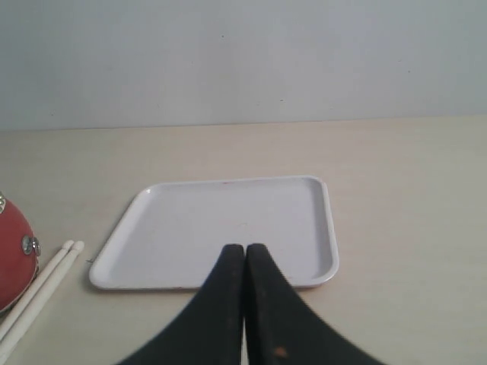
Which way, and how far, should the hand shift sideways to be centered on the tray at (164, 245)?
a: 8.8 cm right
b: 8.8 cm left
b
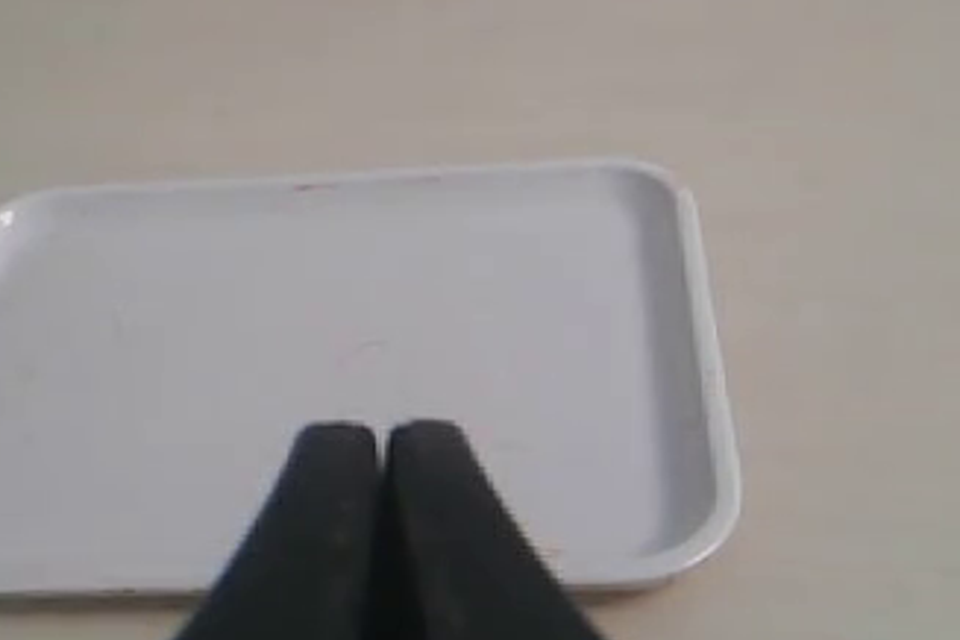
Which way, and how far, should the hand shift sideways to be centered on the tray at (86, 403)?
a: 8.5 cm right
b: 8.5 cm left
b
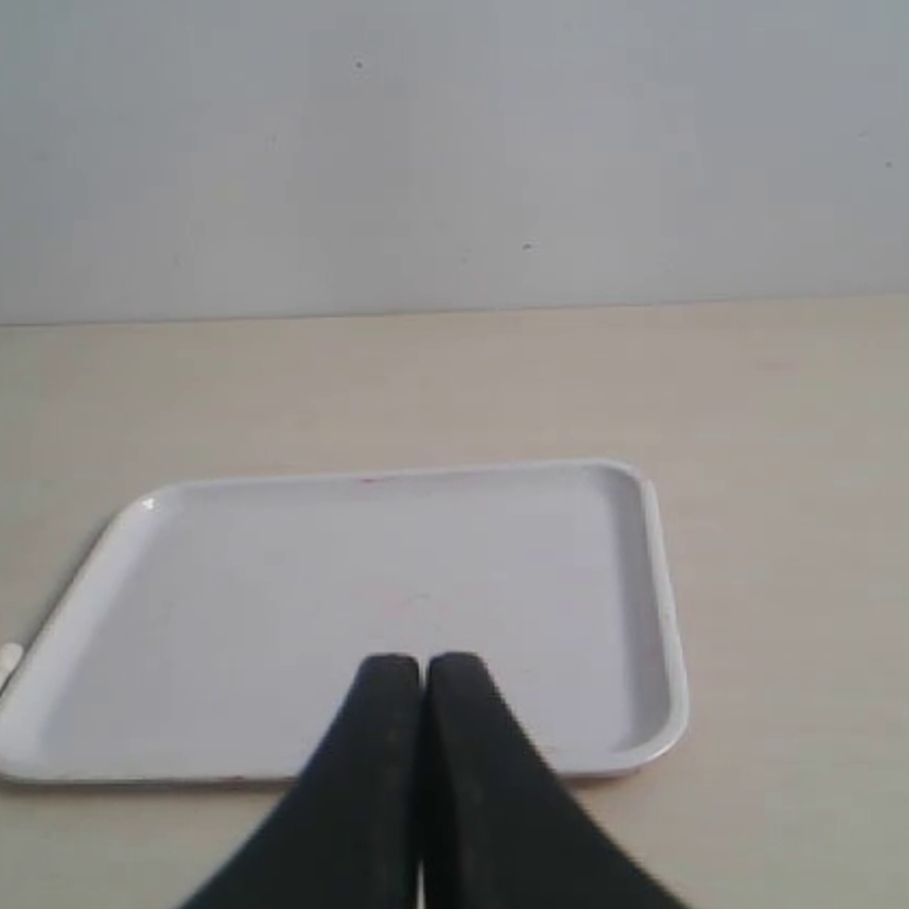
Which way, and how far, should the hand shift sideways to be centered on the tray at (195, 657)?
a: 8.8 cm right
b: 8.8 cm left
b
